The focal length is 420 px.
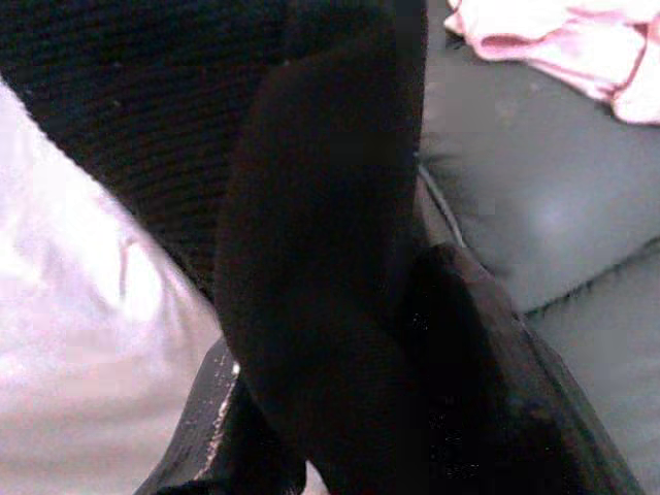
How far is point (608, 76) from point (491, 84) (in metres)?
0.093

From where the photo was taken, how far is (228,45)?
5.5 cm

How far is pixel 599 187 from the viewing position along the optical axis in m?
0.334

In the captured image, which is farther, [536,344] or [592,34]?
[592,34]

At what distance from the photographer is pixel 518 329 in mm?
64

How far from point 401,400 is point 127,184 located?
0.162 feet

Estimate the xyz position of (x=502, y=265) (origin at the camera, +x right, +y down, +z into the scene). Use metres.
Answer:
(0.153, 0.020, 0.369)

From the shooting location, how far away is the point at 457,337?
6.7cm

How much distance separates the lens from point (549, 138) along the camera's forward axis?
353mm

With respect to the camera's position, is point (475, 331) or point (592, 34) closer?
point (475, 331)

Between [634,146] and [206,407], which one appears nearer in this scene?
[206,407]

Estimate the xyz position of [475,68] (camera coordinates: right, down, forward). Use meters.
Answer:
(0.141, -0.168, 0.402)

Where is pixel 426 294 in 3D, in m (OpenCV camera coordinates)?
(0.018, 0.010, 0.077)

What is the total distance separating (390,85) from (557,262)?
0.351 metres

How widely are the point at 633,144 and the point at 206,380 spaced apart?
386 millimetres

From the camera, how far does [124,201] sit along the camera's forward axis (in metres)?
0.059

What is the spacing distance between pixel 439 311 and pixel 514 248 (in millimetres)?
321

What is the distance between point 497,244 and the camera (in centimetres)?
36.6

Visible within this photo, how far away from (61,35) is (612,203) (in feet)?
1.251

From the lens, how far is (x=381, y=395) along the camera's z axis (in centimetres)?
5.9

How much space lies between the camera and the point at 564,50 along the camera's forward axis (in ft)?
1.183
